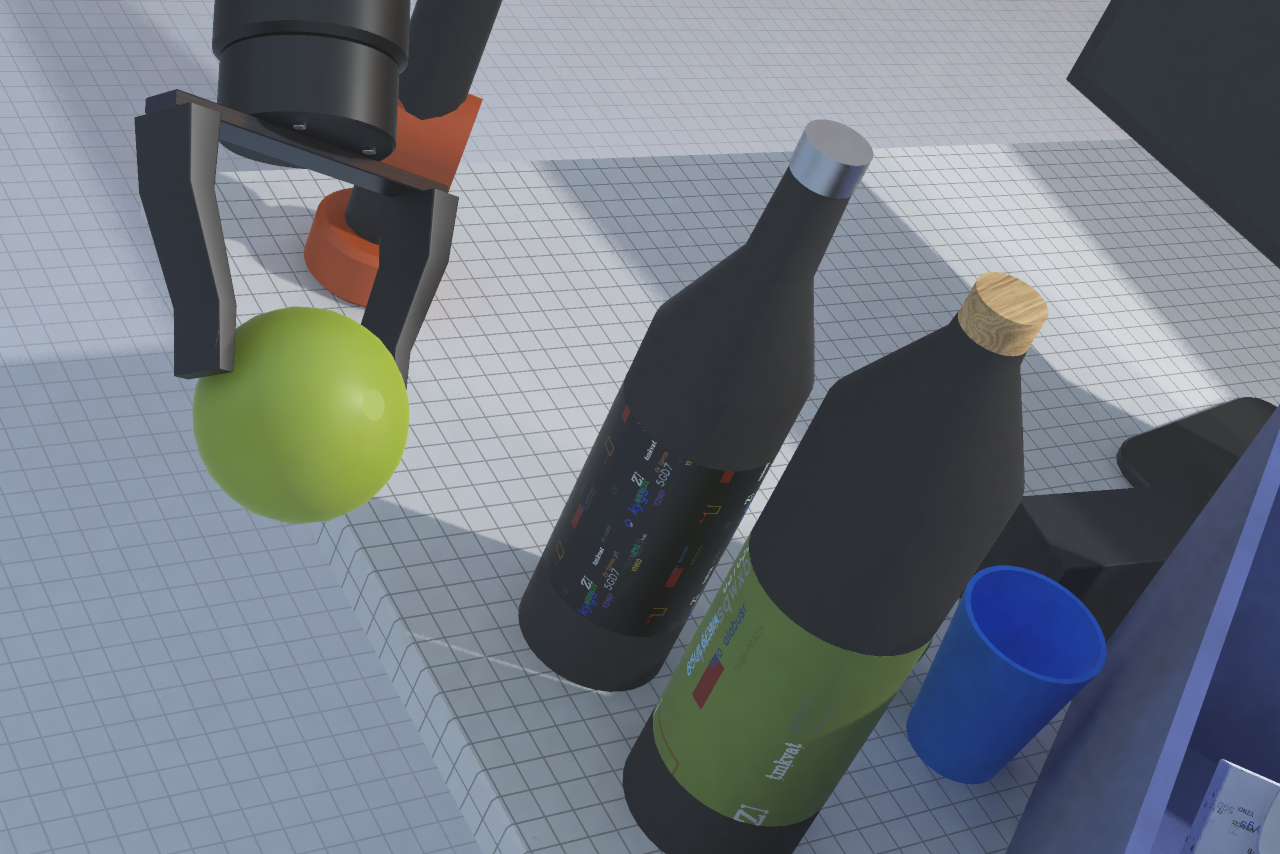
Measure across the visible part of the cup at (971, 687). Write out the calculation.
Physical size ~ 10.9 cm
Edge pixels: (912, 747), (1068, 591)
Apparent size = sqrt((1068 - 912)**2 + (747 - 591)**2) = 221 px
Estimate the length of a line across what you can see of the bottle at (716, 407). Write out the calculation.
Physical size ~ 7.4 cm
Edge pixels: (631, 365), (783, 441)
Apparent size = sqrt((783 - 631)**2 + (441 - 365)**2) = 170 px
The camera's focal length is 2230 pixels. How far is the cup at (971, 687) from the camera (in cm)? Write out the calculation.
Distance = focal length * physical size / apparent size = 2230 * 10.9 / 221 = 110.0 cm
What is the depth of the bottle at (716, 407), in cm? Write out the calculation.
Distance = focal length * physical size / apparent size = 2230 * 7.4 / 170 = 97.1 cm
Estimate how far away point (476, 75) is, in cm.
260.8
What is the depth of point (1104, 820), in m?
0.854
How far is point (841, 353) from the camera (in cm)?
132.9
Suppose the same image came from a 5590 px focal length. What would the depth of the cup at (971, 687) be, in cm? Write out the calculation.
Distance = focal length * physical size / apparent size = 5590 * 10.9 / 221 = 275.7 cm
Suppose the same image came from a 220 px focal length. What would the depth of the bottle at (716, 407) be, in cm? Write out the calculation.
Distance = focal length * physical size / apparent size = 220 * 7.4 / 170 = 9.6 cm
